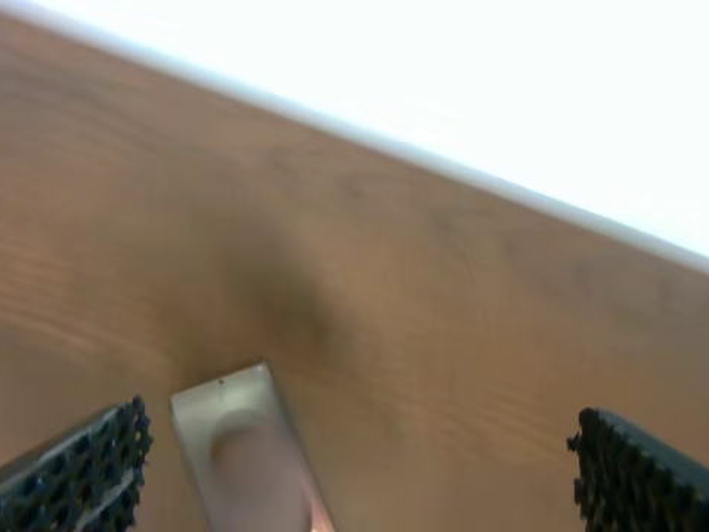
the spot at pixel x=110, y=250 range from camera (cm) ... 40.3
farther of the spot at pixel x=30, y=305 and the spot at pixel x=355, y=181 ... spot at pixel x=355, y=181
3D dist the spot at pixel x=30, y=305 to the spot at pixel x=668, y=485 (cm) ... 40.9
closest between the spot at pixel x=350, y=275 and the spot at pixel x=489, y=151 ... spot at pixel x=350, y=275
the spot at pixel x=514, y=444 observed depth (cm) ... 42.9
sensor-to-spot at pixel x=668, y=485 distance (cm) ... 6.6
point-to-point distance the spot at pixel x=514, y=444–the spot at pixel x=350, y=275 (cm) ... 21.7
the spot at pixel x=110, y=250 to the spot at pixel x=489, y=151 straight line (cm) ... 44.2
